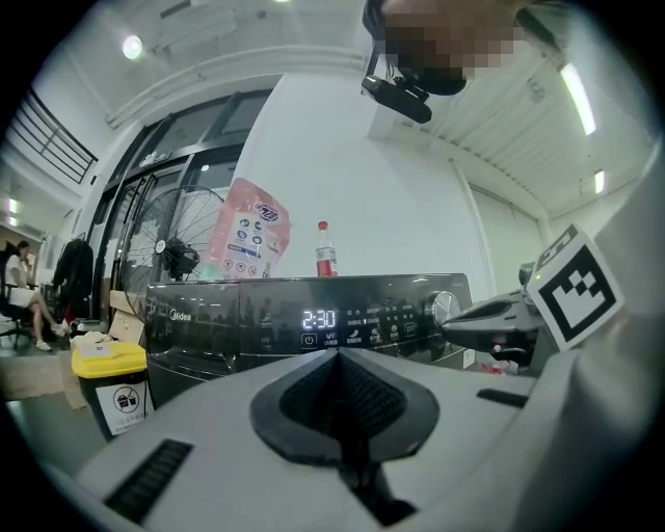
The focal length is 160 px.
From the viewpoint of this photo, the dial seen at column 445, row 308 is 19.7 centimeters away.
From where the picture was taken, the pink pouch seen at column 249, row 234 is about 31.5 centimeters away.
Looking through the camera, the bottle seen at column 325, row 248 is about 46.9 centimeters away.
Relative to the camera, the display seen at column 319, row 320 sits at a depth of 18.0 centimeters.
